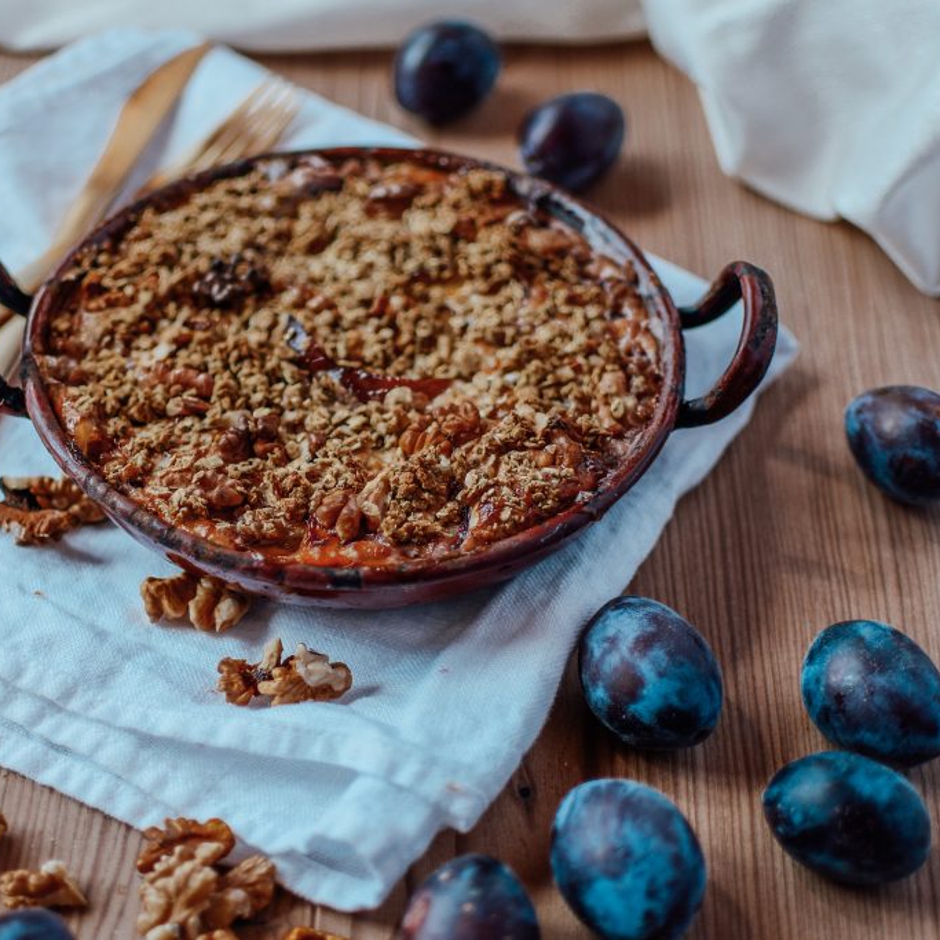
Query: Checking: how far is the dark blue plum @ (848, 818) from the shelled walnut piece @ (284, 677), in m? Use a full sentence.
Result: A straight line from the dark blue plum @ (848, 818) to the shelled walnut piece @ (284, 677) would be 0.15 m long.
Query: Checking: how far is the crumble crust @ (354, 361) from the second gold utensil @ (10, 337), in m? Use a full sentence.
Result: A straight line from the crumble crust @ (354, 361) to the second gold utensil @ (10, 337) would be 0.12 m long.
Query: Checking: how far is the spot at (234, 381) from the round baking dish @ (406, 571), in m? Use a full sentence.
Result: A straight line from the spot at (234, 381) to the round baking dish @ (406, 571) would be 0.09 m long.
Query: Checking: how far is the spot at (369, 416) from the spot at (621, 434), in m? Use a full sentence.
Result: A straight line from the spot at (369, 416) to the spot at (621, 434) would be 0.07 m long.
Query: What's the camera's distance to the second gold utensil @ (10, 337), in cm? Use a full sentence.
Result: Looking through the camera, the second gold utensil @ (10, 337) is about 63 cm away.
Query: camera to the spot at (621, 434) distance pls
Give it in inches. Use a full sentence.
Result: The spot at (621, 434) lies at roughly 22 in from the camera.
